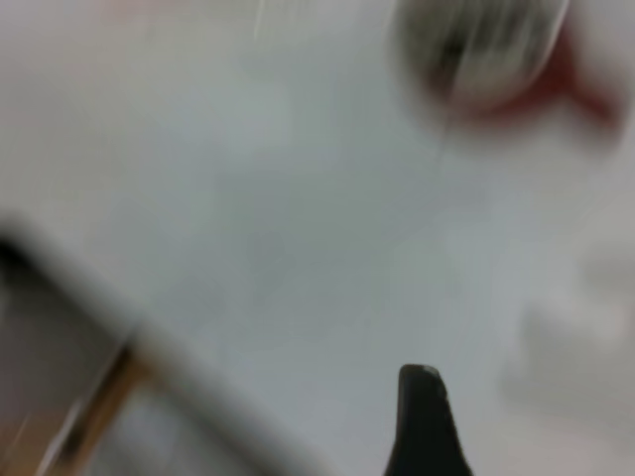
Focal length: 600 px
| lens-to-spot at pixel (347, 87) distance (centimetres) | 38.0 |
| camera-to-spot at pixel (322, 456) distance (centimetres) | 38.3 |
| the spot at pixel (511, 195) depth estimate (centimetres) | 34.0 |
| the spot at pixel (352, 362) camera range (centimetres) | 37.5 |
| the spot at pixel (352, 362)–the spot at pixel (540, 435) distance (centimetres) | 11.2 |
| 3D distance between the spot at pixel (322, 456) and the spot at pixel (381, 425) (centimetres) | 4.5 |
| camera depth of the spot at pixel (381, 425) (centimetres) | 36.9 |
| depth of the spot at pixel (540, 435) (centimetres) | 33.5 |
